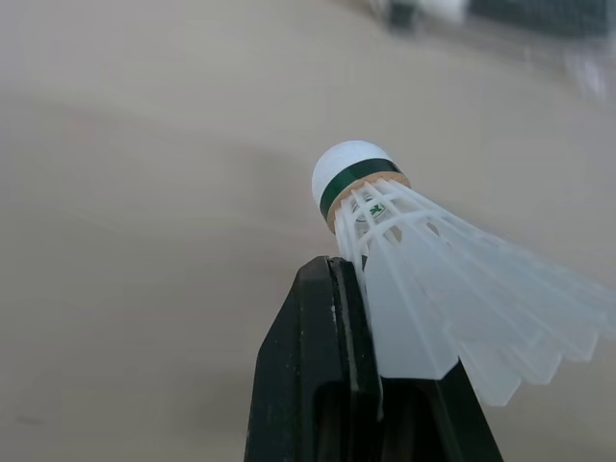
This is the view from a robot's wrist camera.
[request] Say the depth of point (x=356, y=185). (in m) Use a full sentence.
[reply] The range from the camera to point (x=356, y=185) is 0.100 m.
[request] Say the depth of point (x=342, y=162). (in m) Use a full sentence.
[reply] The range from the camera to point (x=342, y=162) is 0.106 m.
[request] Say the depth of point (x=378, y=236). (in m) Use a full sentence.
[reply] The range from the camera to point (x=378, y=236) is 0.082 m.
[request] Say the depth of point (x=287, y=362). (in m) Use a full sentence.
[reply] The range from the camera to point (x=287, y=362) is 0.061 m.
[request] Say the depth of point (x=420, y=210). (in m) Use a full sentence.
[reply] The range from the camera to point (x=420, y=210) is 0.089 m.
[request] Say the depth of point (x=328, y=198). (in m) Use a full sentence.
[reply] The range from the camera to point (x=328, y=198) is 0.103 m.
